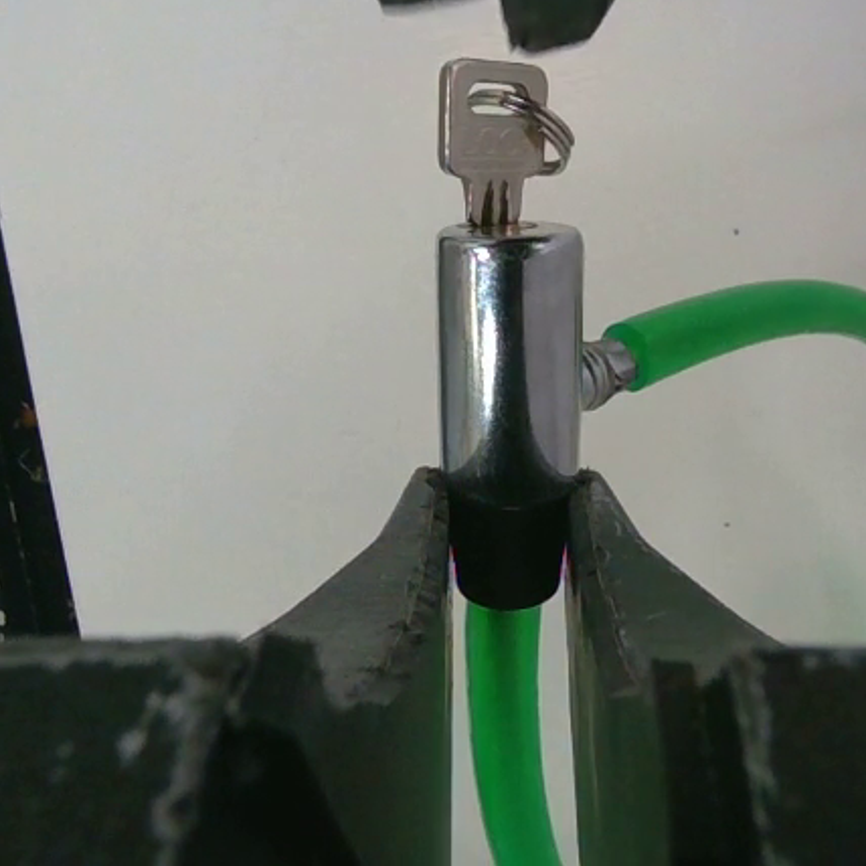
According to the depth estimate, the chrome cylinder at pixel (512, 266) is 0.119 meters from the camera.
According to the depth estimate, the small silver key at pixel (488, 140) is 0.128 meters from the camera.
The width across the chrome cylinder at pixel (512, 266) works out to 0.020 meters.
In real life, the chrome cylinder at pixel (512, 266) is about 0.040 meters long.
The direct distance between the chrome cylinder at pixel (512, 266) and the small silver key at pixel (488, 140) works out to 0.022 meters.
